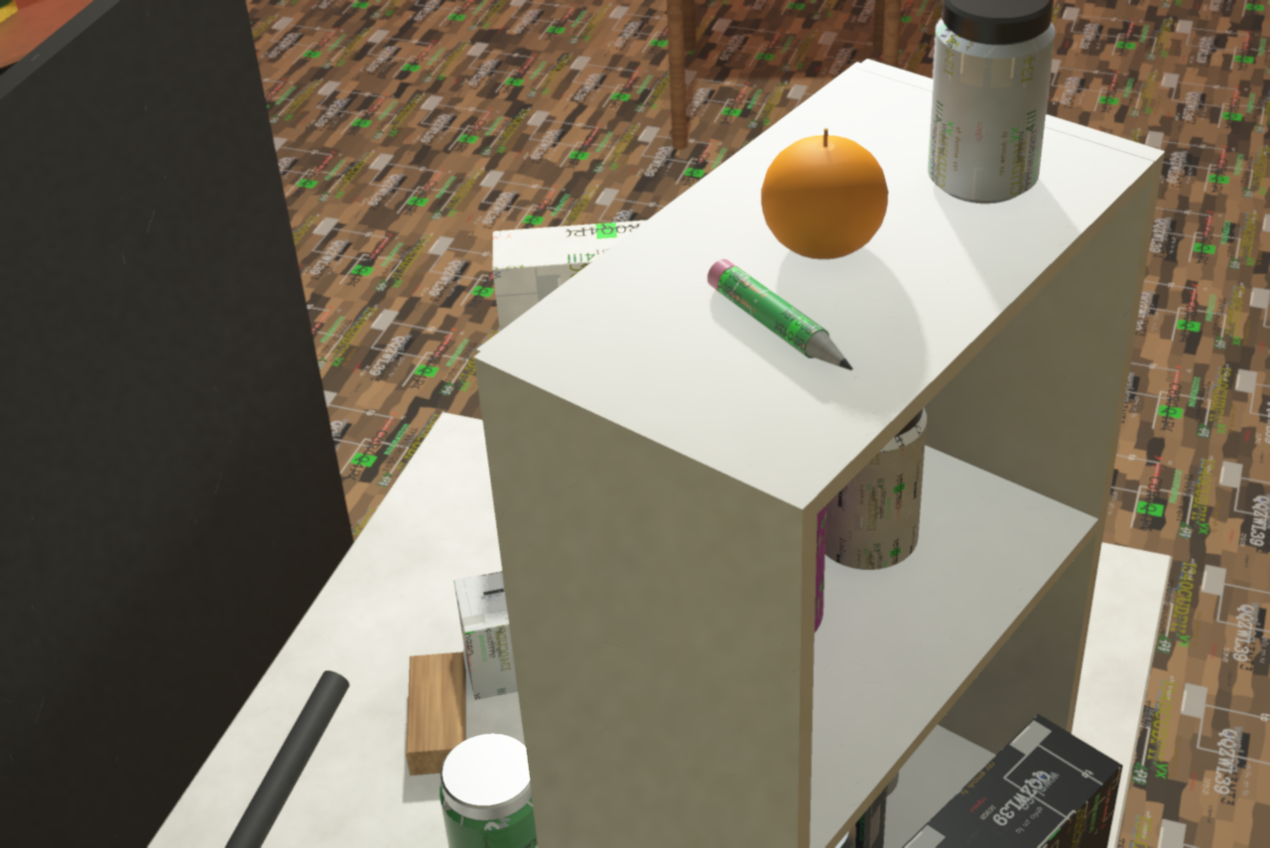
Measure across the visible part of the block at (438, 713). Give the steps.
Physical size ≈ 4.5 cm
Endpoints: (408, 713), (465, 713)
Size in the image = 465 - 408 = 57 px
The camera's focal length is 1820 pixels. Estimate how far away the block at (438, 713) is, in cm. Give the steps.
Distance = focal length * physical size / size in the image = 1820 * 4.5 / 57 = 143.7 cm
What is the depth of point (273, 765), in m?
1.27
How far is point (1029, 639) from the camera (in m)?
1.28
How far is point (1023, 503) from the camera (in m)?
1.19
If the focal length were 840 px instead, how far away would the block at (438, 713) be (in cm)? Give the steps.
Distance = focal length * physical size / size in the image = 840 * 4.5 / 57 = 66.3 cm
